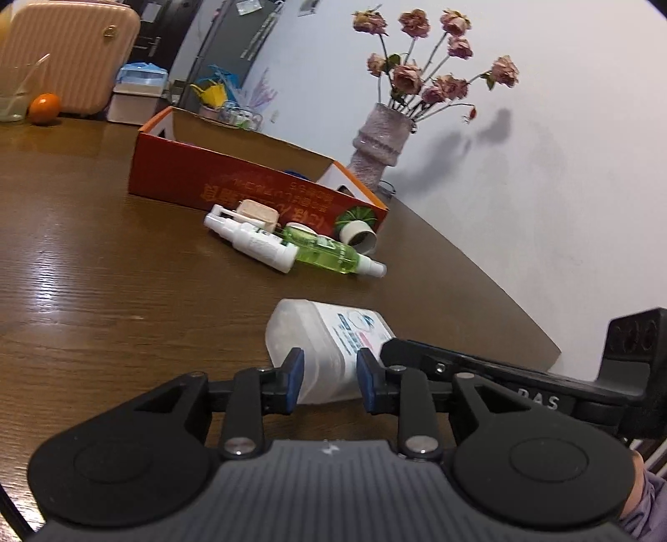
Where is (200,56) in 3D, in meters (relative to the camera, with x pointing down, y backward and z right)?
(-2.119, -2.212, -1.262)

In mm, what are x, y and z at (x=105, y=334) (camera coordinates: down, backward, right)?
(34, -149, -137)

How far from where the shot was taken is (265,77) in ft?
7.00

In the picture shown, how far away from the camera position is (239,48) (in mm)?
2322

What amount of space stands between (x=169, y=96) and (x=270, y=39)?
1.78 meters

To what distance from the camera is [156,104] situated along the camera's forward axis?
18.43 inches

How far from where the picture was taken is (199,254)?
10.22 inches

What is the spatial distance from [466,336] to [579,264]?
17.16 inches

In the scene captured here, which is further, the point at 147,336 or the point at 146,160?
the point at 146,160

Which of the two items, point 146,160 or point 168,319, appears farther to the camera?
point 146,160

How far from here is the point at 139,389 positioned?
13.7 centimetres

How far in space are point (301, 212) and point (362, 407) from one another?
239 mm

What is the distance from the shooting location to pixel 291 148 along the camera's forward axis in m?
0.52

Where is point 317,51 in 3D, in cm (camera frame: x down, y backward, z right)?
(-141.1, -156.0, -9.6)

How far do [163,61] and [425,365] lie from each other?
504.1 cm

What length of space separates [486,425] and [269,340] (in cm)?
14.9

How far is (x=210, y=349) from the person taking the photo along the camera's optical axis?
18.6 cm

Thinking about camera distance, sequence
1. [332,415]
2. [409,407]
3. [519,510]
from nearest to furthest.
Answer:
[519,510] < [409,407] < [332,415]

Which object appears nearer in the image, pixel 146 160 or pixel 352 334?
pixel 352 334

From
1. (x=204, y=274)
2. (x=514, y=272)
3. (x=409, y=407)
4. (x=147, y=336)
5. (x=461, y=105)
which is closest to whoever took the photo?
(x=409, y=407)

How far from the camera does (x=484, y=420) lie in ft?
0.21

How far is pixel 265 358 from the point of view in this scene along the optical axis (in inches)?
8.00

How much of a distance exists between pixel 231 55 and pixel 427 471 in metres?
3.33
